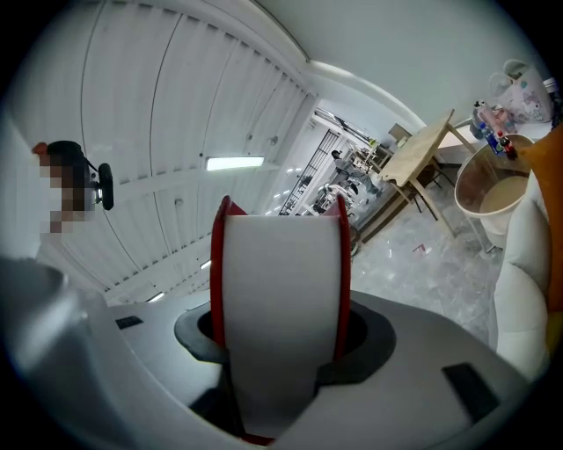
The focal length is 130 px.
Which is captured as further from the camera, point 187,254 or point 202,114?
point 187,254

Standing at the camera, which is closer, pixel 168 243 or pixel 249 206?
pixel 168 243

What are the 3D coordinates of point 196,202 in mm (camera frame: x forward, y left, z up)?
(2225, 1586, 318)

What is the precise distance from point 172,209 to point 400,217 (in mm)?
3827

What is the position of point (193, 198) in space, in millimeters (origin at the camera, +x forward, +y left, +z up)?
(2103, 1560, 381)

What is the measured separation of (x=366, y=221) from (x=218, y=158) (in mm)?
3071

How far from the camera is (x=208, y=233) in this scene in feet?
10.557

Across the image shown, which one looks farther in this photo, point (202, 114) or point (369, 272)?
point (369, 272)

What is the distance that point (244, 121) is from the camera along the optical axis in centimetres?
181.2

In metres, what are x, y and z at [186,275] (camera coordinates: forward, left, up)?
(3.533, 3.056, -1.791)

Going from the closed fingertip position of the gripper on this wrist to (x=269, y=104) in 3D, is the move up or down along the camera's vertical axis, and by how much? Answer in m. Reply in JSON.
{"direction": "up", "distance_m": 2.067}

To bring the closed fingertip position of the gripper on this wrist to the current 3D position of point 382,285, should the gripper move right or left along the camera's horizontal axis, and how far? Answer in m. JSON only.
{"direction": "right", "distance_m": 1.219}

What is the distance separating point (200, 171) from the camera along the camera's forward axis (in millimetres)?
1823

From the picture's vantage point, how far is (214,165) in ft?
5.283

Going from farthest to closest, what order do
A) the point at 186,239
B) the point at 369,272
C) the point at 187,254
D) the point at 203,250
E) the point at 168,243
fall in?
the point at 203,250, the point at 187,254, the point at 186,239, the point at 168,243, the point at 369,272

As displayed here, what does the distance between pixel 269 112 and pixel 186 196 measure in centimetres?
208.7

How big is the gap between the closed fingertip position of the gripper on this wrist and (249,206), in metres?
4.101

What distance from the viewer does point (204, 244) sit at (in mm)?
3354

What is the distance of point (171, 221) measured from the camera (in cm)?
196.9

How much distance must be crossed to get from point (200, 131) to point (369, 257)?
319.5cm

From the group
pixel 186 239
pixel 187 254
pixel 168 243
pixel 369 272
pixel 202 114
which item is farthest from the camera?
pixel 187 254

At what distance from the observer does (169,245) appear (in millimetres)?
2248

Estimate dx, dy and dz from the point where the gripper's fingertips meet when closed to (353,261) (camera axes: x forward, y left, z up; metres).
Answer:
(2.310, -1.437, -0.787)

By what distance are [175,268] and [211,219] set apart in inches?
67.61

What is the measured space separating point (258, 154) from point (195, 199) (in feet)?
5.194

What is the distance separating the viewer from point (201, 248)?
335.9cm

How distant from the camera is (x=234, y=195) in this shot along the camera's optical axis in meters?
3.062
